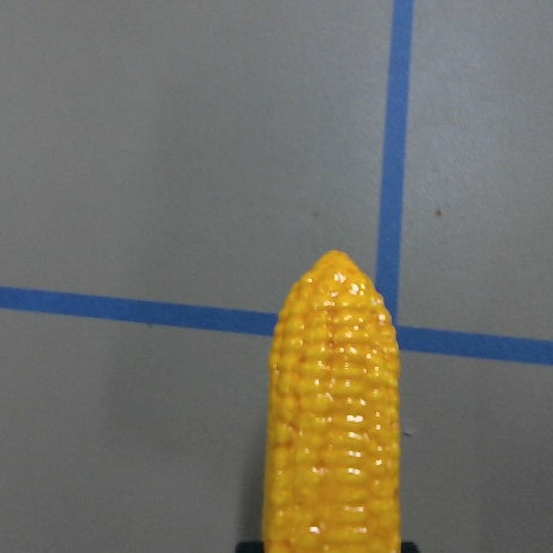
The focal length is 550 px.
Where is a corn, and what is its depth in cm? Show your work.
Position in the image: (331, 471)
Opposite edges: (269, 405), (398, 405)
Span in pixels = 398 − 269 = 129 px
Actual span ≈ 3.3 cm
Distance from the camera = focal length × actual span ÷ span in pixels = 550 × 3.3 ÷ 129 = 14.1 cm
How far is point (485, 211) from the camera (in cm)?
24.2
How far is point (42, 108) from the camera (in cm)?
27.4
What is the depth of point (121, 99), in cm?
27.1
